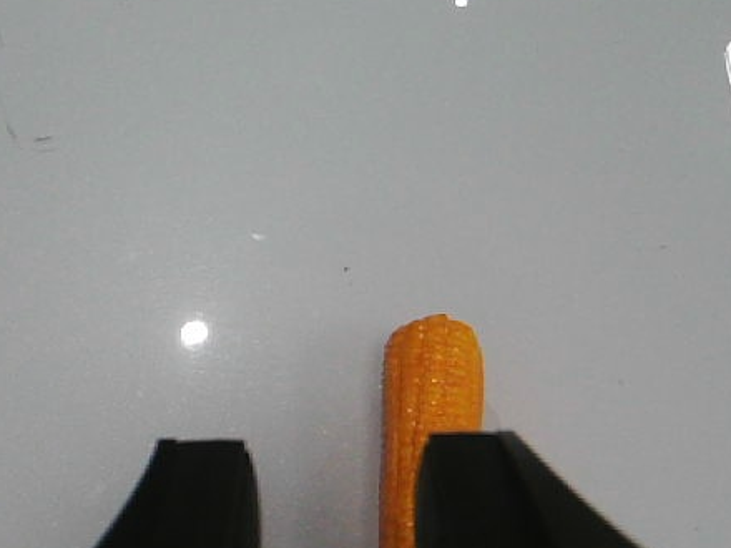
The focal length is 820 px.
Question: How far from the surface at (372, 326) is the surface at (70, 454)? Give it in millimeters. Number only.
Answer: 152

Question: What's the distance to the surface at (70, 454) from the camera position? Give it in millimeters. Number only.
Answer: 361

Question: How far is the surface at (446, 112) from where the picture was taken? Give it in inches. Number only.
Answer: 19.1

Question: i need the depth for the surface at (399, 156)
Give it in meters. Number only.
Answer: 0.465

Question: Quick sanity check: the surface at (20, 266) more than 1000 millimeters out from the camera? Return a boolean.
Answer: False

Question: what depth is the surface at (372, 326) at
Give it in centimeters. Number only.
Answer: 40.1

